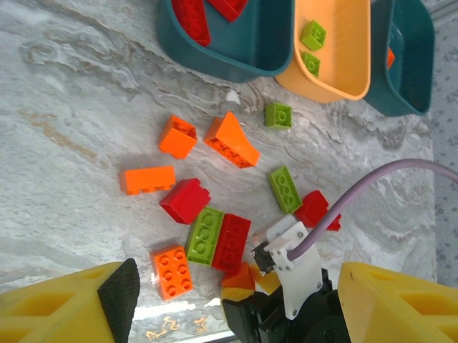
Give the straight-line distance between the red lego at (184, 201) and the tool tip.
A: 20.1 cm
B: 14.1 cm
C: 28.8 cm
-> A
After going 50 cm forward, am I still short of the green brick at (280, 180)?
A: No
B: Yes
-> A
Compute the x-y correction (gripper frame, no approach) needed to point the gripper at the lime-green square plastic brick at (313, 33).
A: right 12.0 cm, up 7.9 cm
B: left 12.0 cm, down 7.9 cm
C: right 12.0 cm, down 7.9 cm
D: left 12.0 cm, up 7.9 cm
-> A
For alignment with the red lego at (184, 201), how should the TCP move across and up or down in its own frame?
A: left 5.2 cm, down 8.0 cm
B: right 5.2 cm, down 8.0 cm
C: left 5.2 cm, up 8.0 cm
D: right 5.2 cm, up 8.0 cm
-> A
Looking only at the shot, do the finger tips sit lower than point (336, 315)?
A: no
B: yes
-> A
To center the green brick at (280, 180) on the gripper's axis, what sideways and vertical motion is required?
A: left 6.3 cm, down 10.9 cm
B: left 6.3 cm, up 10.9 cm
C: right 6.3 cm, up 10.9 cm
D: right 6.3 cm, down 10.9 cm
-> D
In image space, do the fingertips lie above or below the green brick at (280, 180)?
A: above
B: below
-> B
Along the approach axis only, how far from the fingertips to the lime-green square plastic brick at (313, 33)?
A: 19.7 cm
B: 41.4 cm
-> B
